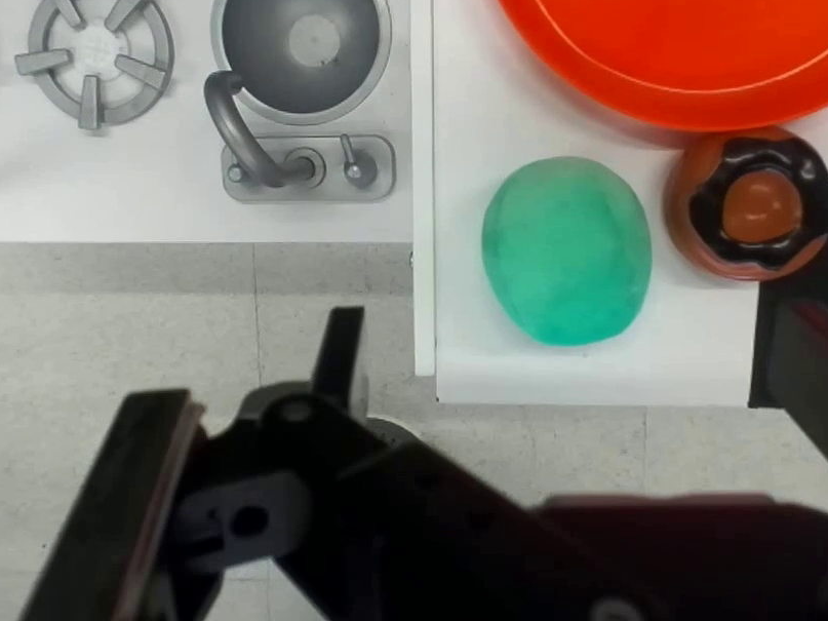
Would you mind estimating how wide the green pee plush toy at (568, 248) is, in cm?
About 5.9 cm.
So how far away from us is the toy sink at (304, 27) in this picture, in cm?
About 70.0 cm.
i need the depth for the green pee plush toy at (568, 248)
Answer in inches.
About 10.1 in.
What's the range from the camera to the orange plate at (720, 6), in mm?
About 286 mm.
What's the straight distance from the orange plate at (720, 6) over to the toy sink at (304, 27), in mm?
About 488 mm.
